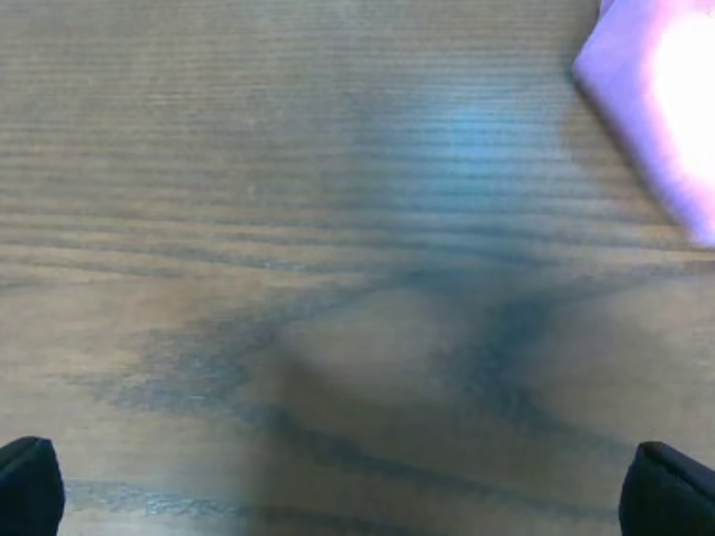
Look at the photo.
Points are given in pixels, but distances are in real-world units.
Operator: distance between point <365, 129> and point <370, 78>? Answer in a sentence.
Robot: The distance is about 25 millimeters.
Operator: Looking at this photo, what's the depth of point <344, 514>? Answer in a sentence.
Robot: It's roughly 190 millimeters from the lens.
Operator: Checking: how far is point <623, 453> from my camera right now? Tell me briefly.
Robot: 194 millimeters.
